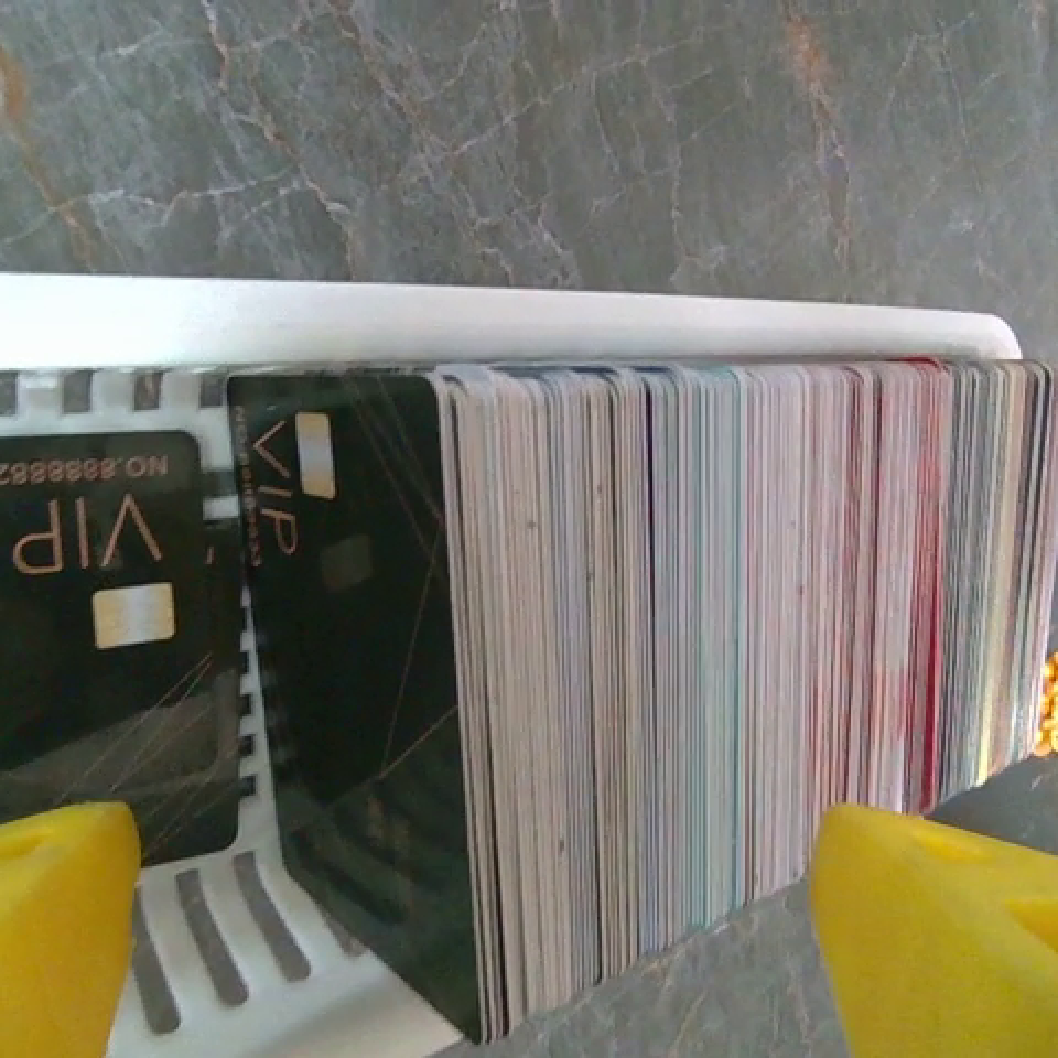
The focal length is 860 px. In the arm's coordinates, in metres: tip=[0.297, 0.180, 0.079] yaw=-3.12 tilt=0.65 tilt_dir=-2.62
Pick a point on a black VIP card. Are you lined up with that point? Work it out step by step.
Black VIP card: pixel (338, 450)
Spot straight below the gripper: (411, 793)
Gap right in the picture ≈ -0.003 m
Gap up in the picture ≈ 0.041 m
Picture right, in the arm's axes = (cos(yaw), sin(yaw)) = (cos(-3.12), sin(-3.12)) = (-1.000, -0.022)
Picture up, in the arm's axes = (-sin(yaw), cos(yaw)) = (0.022, -1.000)
Move = gap right × picture right + gap up × picture up = -0.003 × (-1.000, -0.022) + 0.041 × (0.022, -1.000) = (0.004, -0.041) m
Goal = tip + move = (0.297, 0.180) + (0.004, -0.041) = (0.301, 0.139) m
Length of the move = √(0.004² + (-0.041)²) = 0.041 m
Lined up (within 0.02 m)? 0.041 ≥ 0.02, so no
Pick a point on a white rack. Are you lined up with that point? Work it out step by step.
White rack: pixel (243, 970)
Spot straight below the gripper: (411, 793)
Gap right in the picture ≈ -0.014 m
Gap up in the picture ≈ -0.037 m
Picture right, in the arm's axes = (cos(yaw), sin(yaw)) = (cos(-3.12), sin(-3.12)) = (-1.000, -0.022)
Picture up, in the arm's axes = (-sin(yaw), cos(yaw)) = (0.022, -1.000)
Move = gap right × picture right + gap up × picture up = -0.014 × (-1.000, -0.022) + (-0.037) × (0.022, -1.000) = (0.013, 0.037) m
Goal = tip + move = (0.297, 0.180) + (0.013, 0.037) = (0.310, 0.217) m
Length of the move = √(0.013² + 0.037²) = 0.039 m
Lined up (within 0.02 m)? 0.039 ≥ 0.02, so no
